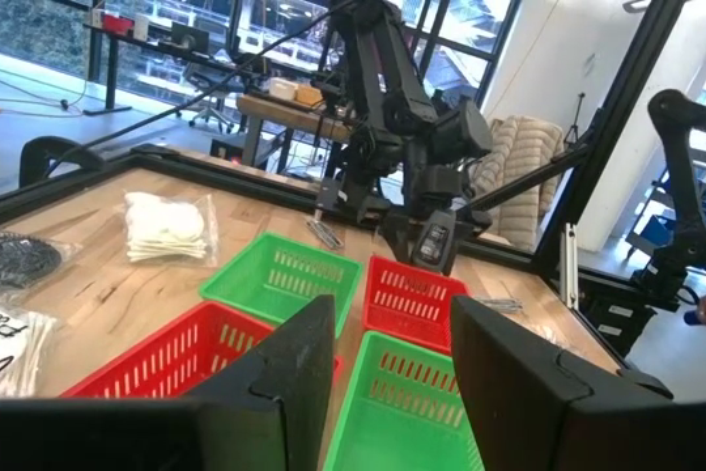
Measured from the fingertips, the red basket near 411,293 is 15.8in away.
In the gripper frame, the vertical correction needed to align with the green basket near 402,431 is 7.7in down.
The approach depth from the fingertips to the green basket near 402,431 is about 6.3in.
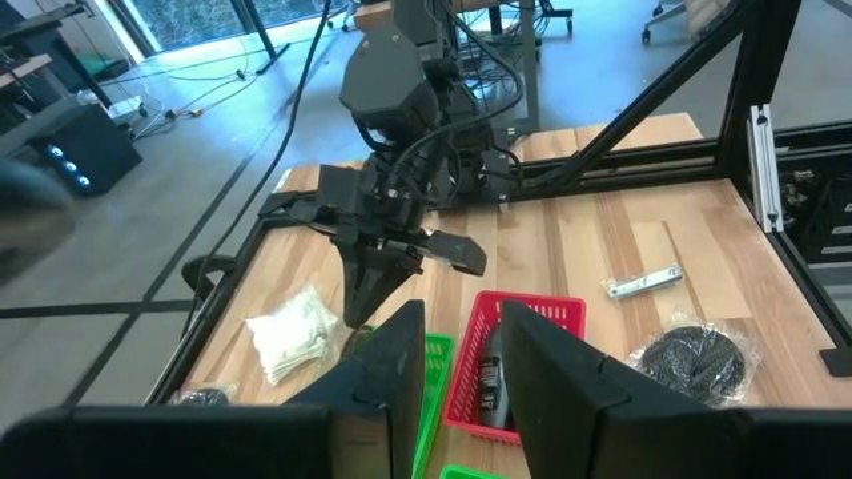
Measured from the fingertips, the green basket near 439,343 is 13.7in away.
